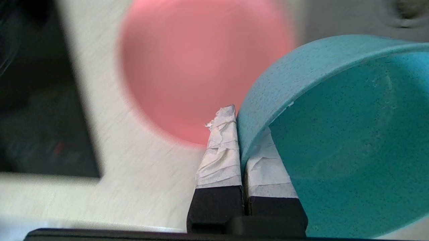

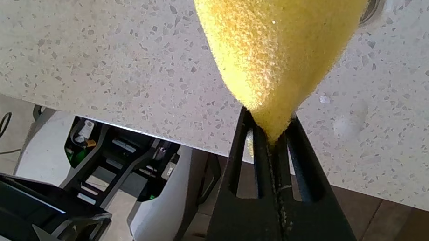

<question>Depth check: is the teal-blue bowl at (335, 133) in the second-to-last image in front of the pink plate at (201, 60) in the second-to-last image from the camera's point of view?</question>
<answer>Yes</answer>
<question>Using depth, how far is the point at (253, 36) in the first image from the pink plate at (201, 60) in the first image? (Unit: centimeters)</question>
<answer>6.8 cm</answer>
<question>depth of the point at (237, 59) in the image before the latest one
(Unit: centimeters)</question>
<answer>26.1 cm</answer>
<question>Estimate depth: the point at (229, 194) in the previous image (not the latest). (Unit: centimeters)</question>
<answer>7.9 cm</answer>
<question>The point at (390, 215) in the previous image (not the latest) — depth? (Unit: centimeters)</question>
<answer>14.6 cm</answer>
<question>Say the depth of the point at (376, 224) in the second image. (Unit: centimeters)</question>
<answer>111.6 cm</answer>
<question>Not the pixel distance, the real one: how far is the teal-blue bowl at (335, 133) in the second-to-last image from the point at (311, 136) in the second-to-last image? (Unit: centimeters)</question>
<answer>1.9 cm</answer>
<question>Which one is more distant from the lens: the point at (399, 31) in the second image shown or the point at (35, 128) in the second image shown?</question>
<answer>The point at (35, 128) in the second image shown</answer>
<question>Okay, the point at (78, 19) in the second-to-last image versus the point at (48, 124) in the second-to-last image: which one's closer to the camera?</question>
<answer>The point at (78, 19) in the second-to-last image</answer>
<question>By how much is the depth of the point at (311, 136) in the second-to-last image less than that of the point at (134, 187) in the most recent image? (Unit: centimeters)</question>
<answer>88.2 cm</answer>
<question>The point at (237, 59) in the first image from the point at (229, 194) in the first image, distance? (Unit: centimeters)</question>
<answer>21.1 cm</answer>
